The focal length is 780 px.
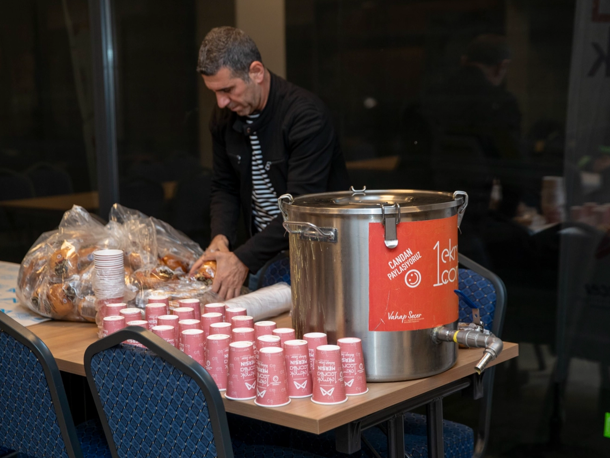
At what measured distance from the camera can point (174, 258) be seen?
7.44 feet

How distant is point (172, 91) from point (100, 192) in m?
0.67

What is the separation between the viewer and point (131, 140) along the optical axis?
380cm

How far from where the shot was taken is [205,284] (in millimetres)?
2182

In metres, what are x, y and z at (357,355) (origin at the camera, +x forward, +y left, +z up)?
(1.44, -0.10, -0.23)

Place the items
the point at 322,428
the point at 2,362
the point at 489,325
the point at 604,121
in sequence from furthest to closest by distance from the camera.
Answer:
1. the point at 604,121
2. the point at 489,325
3. the point at 2,362
4. the point at 322,428

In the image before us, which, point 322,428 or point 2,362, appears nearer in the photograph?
point 322,428

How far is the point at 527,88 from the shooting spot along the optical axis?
266 centimetres

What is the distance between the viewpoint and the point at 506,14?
8.71 feet

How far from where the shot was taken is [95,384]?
1.47 m

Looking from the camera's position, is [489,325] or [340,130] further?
[340,130]

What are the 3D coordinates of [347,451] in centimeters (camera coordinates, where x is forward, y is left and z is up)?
(143, -8, -41)

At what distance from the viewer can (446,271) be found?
1537mm

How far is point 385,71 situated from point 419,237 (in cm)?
159

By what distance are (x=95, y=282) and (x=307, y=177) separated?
75 centimetres

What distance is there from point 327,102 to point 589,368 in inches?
54.3

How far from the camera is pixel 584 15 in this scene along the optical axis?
2.53 m

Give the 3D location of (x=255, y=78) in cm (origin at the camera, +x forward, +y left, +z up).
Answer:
(246, 16, 48)

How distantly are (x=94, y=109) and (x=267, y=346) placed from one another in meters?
2.69

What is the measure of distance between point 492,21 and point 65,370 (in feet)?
6.00

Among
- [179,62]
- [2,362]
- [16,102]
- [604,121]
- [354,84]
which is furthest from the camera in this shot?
[16,102]

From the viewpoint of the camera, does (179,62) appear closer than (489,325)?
No

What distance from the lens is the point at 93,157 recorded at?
13.0 feet
